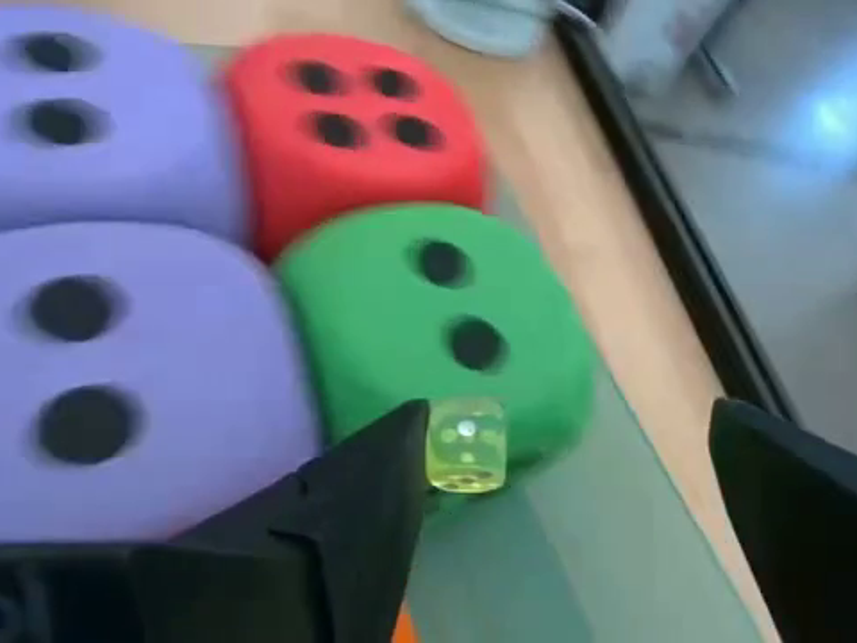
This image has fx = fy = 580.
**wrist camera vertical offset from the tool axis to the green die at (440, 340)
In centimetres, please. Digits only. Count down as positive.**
-0.2

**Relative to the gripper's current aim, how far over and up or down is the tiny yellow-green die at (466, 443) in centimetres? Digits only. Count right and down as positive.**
-1.9, +0.0

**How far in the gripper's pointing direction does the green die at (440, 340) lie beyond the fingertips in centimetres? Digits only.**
3.7

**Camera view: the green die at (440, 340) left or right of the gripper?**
left

